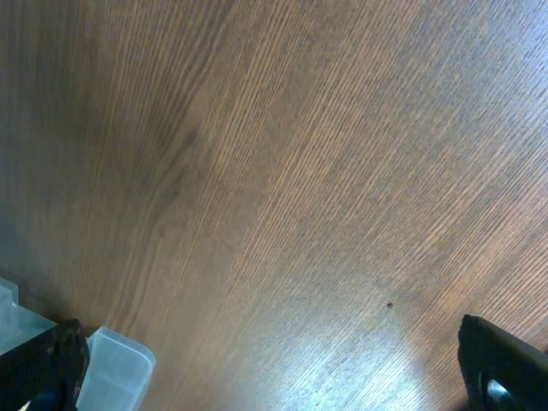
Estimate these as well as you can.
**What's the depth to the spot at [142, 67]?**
Looks like 262 millimeters.

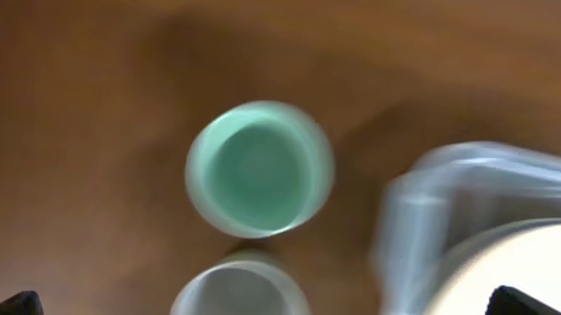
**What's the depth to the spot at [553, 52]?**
Looks like 359 millimeters.

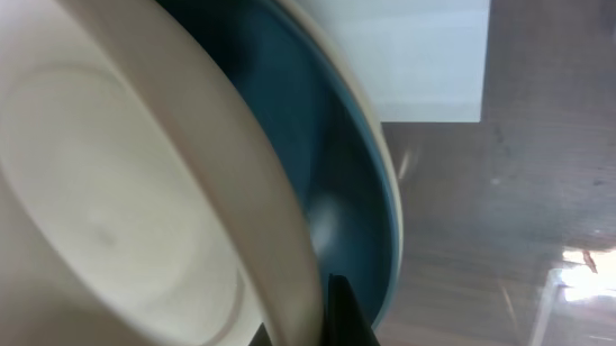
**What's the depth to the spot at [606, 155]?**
Looks like 140 millimeters.

